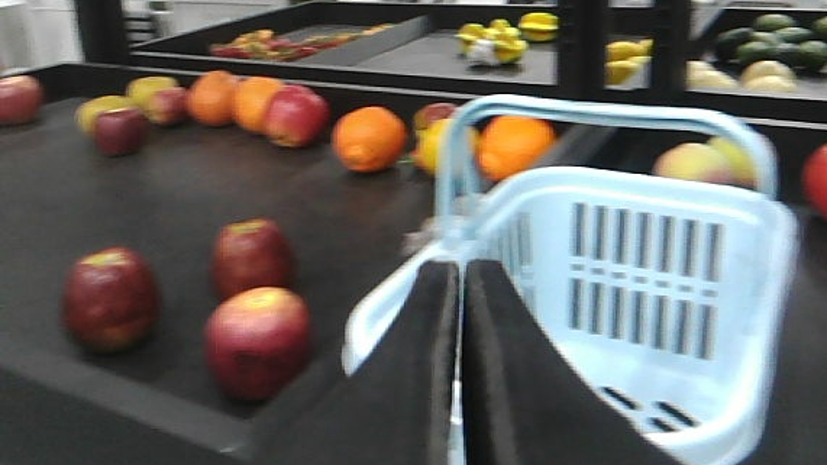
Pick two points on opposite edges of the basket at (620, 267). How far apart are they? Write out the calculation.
Physical size ≈ 20.5 cm
Endpoints: (437, 214), (782, 315)
Size in the image = √((782 − 437)² + (315 − 214)²) = 359 px
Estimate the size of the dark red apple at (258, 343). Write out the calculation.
Physical size ≈ 8.0 cm
Endpoints: (255, 289), (262, 399)
Size in the image = √((262 − 255)² + (399 − 289)²) = 110 px
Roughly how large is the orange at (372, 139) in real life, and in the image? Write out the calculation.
Physical size ≈ 10.0 cm
Endpoints: (332, 139), (406, 139)
Size in the image = 406 − 332 = 74 px
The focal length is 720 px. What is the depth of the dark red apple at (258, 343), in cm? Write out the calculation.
Distance from the camera = focal length × physical size ÷ size in the image = 720 × 8.0 ÷ 110 = 52.4 cm
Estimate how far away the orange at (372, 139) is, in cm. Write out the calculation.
Distance from the camera = focal length × physical size ÷ size in the image = 720 × 10.0 ÷ 74 = 97.3 cm
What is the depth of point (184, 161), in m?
1.078
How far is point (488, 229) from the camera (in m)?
0.489
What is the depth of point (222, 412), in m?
0.532
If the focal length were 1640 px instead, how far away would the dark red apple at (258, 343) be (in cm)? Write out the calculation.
Distance from the camera = focal length × physical size ÷ size in the image = 1640 × 8.0 ÷ 110 = 119.3 cm
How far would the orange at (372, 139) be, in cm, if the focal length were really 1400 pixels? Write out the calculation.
Distance from the camera = focal length × physical size ÷ size in the image = 1400 × 10.0 ÷ 74 = 189.2 cm
